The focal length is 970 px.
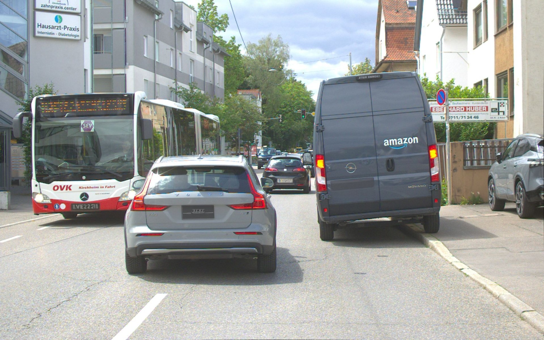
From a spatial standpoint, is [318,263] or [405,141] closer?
[318,263]

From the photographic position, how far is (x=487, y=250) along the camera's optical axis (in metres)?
14.2

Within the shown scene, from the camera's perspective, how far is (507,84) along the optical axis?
109 ft

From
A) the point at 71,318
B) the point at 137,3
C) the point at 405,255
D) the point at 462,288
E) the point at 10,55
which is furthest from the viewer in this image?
the point at 137,3

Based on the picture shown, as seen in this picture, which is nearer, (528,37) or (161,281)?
(161,281)

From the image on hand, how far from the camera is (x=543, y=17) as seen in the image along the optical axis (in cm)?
2908

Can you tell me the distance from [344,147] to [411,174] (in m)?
1.17

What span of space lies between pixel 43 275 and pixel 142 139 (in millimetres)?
10946

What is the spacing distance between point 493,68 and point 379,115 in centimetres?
2054

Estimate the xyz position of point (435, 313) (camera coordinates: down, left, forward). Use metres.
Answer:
(1.42, -1.61, 9.42)

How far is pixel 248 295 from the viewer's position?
10.4 metres

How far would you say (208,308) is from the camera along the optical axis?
30.7 feet

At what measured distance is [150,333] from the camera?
321 inches

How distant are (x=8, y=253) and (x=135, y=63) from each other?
4660cm

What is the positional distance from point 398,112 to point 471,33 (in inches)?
1209

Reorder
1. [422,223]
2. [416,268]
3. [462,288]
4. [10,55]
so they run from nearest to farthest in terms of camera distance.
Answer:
[462,288] < [416,268] < [422,223] < [10,55]

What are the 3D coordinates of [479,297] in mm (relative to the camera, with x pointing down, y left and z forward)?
(1380, -2223, 10288)

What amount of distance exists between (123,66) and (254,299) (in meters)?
52.6

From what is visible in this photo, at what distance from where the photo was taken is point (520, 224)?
683 inches

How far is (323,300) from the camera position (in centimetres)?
1004

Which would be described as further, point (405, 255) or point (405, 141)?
point (405, 141)

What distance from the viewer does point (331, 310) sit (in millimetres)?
9484

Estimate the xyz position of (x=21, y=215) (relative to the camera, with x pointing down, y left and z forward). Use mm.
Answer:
(1232, 6260, 24417)
